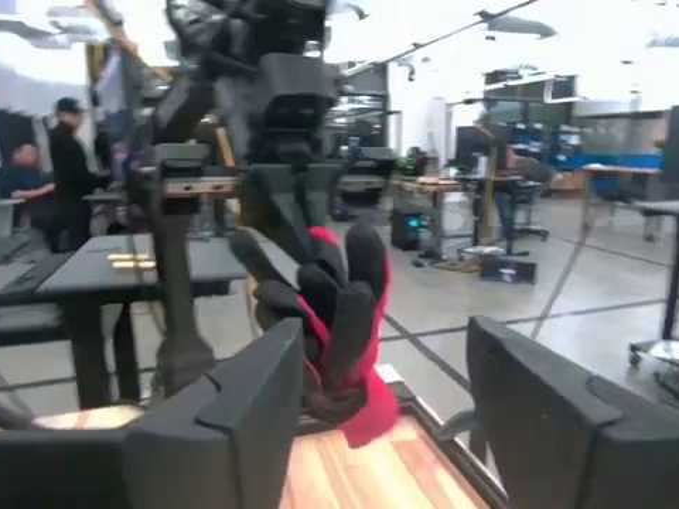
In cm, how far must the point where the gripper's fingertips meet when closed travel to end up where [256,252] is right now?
19.7

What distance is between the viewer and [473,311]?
144.35 inches

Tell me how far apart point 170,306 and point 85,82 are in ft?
18.517

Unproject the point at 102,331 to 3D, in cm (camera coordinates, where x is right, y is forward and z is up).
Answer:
(-56.5, 109.1, -18.4)

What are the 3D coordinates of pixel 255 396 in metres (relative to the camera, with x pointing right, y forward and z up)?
(-0.012, 0.065, -0.020)

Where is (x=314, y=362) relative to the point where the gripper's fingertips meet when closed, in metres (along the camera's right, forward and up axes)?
(-0.027, 0.174, -0.048)

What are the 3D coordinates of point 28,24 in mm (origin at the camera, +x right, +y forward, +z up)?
(-3295, 4858, 2443)

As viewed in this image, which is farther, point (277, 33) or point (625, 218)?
point (625, 218)

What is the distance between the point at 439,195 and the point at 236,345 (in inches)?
131.29

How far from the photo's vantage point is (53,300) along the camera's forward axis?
102.3 centimetres

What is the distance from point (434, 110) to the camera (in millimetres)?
5911

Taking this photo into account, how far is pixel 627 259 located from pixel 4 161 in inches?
262.61

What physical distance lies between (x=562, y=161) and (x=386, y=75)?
250.5 centimetres

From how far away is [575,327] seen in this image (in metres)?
3.313

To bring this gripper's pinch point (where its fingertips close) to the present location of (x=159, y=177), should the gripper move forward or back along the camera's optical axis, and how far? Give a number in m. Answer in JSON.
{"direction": "forward", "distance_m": 0.191}

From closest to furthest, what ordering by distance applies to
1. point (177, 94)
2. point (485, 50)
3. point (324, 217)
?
point (324, 217) < point (177, 94) < point (485, 50)

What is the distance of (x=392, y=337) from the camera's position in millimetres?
3237

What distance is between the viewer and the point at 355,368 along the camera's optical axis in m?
0.279

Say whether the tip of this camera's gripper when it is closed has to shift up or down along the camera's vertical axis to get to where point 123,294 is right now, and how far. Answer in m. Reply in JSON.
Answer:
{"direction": "down", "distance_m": 0.074}

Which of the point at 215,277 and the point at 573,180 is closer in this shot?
the point at 215,277

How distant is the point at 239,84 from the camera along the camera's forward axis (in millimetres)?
370

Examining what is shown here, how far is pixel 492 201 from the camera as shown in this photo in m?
4.896

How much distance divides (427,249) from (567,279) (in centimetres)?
160.7

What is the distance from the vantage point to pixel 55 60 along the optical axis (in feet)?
16.526

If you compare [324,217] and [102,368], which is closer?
[324,217]

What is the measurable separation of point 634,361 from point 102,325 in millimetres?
2940

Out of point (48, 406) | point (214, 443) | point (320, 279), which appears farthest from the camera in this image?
point (48, 406)
